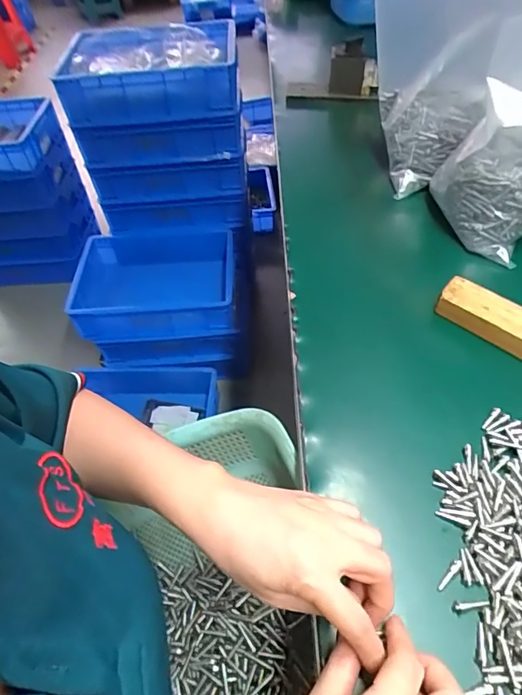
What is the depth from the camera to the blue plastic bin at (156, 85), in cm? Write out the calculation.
Opposite edges: (51, 79), (238, 64)
True size across the line of sight ≈ 45.2 cm
Size in pixels = √((238 − 51)² + (79 − 64)²) = 188 px
Focal length ≈ 460 px
Depth = focal length × true size / size in pixels = 460 × 45.2 / 188 = 110.6 cm
